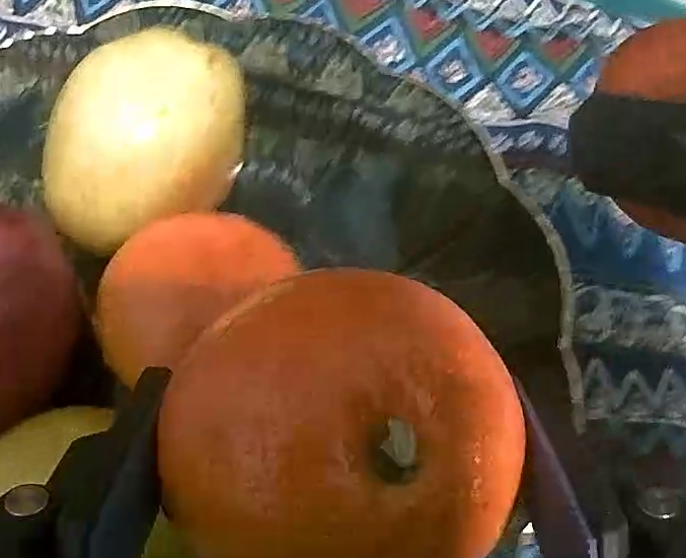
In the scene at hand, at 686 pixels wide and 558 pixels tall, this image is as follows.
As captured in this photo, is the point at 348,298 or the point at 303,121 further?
the point at 303,121

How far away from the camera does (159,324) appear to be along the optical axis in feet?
0.529

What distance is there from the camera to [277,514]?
0.079 meters

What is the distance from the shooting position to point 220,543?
8.3 cm

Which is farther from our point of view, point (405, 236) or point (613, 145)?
point (405, 236)

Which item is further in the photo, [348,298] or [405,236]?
[405,236]

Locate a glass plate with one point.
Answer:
[445,139]

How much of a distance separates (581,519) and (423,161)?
0.535 feet

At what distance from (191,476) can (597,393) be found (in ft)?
0.578

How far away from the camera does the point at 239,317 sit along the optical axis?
95mm

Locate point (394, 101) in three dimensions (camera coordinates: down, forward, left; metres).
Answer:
(-0.064, 0.221, -0.019)

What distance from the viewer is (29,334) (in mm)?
154

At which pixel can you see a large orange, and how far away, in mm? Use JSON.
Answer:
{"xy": [340, 443], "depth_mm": 80}

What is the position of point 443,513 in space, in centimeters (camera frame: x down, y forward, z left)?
(3.3, 8.1, -1.4)

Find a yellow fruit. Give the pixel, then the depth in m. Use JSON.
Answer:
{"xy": [143, 134], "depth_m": 0.179}

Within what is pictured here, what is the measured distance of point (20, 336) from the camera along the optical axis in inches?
6.00

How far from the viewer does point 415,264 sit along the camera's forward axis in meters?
0.226

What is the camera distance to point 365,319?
91mm

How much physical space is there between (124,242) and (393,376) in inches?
5.17

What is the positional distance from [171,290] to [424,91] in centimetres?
11.7
